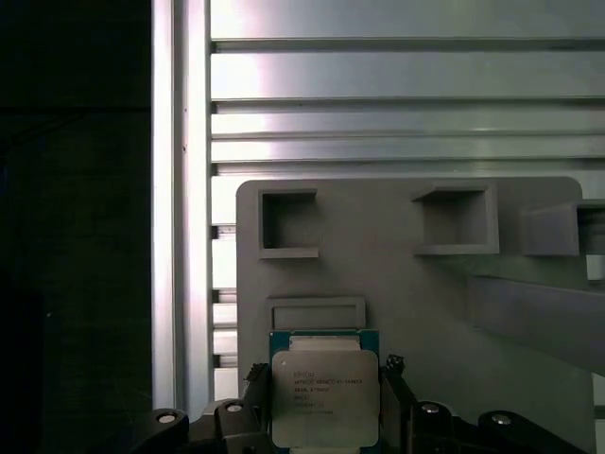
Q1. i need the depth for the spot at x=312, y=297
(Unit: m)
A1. I'd say 0.229 m.

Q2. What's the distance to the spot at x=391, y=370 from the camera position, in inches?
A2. 5.8 in, roughly.

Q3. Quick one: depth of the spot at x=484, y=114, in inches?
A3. The camera is 9.6 in from the spot at x=484, y=114.

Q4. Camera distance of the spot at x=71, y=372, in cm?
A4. Maybe 105.8 cm.

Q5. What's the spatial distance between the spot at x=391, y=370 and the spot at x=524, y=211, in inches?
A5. They're about 5.9 in apart.

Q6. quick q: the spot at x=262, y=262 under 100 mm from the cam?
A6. No

